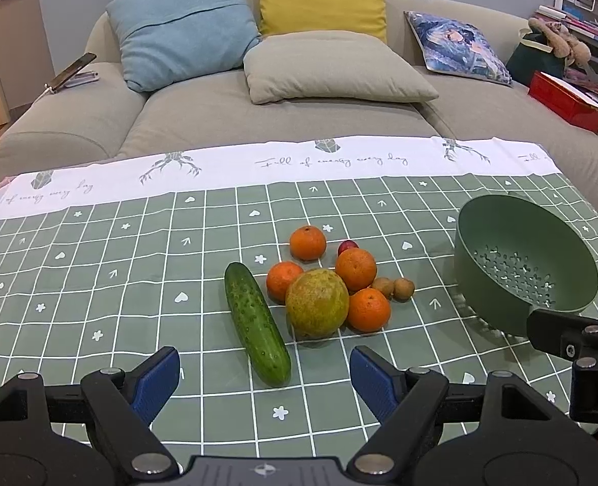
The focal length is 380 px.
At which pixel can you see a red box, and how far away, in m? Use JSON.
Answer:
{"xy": [568, 99], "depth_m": 0.919}

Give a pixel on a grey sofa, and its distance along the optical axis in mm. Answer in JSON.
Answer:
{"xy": [296, 123], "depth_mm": 772}

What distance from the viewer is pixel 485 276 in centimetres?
34.1

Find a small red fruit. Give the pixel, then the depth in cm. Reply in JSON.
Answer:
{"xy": [348, 245], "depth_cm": 45.3}

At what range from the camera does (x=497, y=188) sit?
24.24 inches

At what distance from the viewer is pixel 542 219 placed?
1.436ft

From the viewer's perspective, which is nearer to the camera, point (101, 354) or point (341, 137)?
point (101, 354)

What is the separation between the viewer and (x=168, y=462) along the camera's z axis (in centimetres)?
5.7

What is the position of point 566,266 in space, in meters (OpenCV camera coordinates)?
(0.353, 0.025, 0.406)

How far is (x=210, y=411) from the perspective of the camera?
31.5 cm

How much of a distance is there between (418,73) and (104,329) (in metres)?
0.896

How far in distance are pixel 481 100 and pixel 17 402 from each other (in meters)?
1.156

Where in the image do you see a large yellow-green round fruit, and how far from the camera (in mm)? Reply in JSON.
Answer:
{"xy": [317, 302], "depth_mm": 348}

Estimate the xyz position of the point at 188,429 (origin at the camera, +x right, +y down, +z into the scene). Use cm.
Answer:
(-9.6, 16.6, 29.8)

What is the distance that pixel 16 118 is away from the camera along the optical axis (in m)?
2.167

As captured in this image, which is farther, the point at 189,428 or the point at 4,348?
the point at 4,348

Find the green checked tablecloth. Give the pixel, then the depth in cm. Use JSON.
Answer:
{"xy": [85, 279], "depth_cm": 43.0}

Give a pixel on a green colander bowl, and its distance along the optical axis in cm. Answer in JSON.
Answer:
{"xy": [525, 264], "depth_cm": 46.2}

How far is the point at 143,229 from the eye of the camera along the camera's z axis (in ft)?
1.668

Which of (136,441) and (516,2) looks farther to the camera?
(516,2)

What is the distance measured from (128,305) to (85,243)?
0.157 metres

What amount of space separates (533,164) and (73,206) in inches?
35.71

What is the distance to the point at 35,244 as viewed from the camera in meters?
0.479
